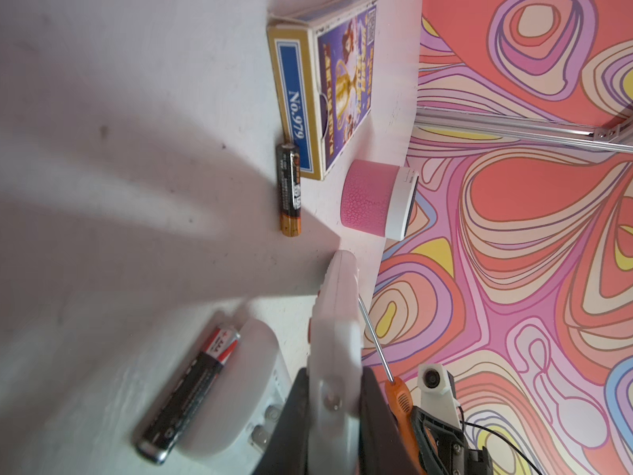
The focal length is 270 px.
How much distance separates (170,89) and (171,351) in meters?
0.075

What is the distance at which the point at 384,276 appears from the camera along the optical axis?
0.702 metres

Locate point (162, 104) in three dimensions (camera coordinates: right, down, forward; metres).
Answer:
(-0.039, -0.031, 0.069)

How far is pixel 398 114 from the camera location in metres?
0.413

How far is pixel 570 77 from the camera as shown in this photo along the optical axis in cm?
47.9

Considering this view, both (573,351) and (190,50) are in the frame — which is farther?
(573,351)

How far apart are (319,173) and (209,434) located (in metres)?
0.106

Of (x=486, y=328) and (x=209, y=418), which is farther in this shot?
(x=486, y=328)

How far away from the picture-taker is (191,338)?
99 millimetres

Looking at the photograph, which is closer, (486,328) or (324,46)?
(324,46)

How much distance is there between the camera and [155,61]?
65mm

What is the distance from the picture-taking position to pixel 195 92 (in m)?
0.077

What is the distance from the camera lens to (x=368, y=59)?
0.511 feet

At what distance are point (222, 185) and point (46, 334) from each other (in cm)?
5.6

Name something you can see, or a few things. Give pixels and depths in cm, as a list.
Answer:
- pink speaker [365,197]: 22.0 cm
- card box [327,90]: 11.3 cm

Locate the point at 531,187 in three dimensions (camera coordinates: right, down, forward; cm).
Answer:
(52.5, -11.4, 61.6)

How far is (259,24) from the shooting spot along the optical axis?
0.307ft

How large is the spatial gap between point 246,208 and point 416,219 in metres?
0.654
